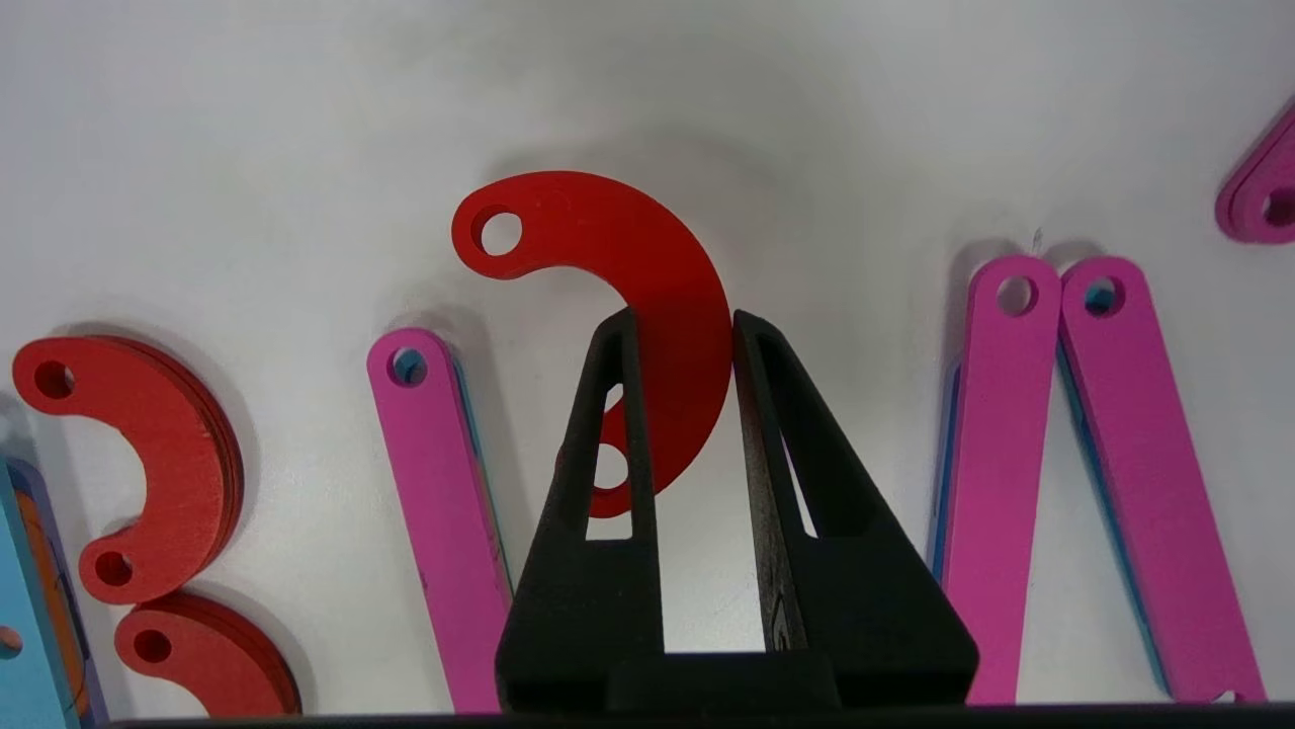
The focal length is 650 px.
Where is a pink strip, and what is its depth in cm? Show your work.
Position in the image: (420, 408)
Endpoints: (408, 531), (490, 509)
Span in the image = √((490 − 408)² + (531 − 509)²) = 85 px
True span ≈ 2.1 cm
Distance = focal length × true span ÷ span in the image = 650 × 2.1 ÷ 85 = 16.1 cm
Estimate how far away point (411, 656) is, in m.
0.178
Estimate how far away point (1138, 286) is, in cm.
14.8
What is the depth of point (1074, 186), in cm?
15.6
